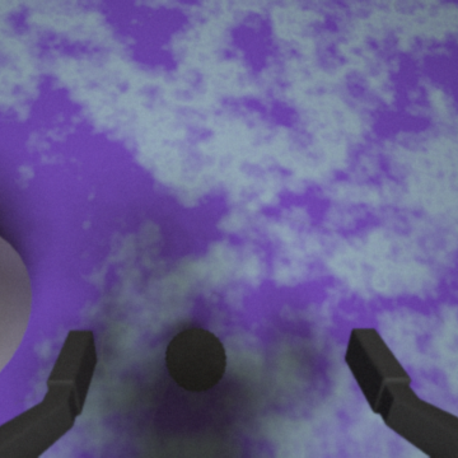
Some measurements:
In the pointing direction, the distance still to close between the jaws and point 386,443 is 2 centimeters.
To aim the arm at the cap, jog it 1 centimeter left and 3 centimeters down.
The approach-axis offset between the TCP and point 89,186 is 10 centimeters.
The lateral offset of point 89,186 from the gripper fingertips is 6 centimeters left.
Measured left/right from the fingertips, point 386,443 sits 8 centimeters right.
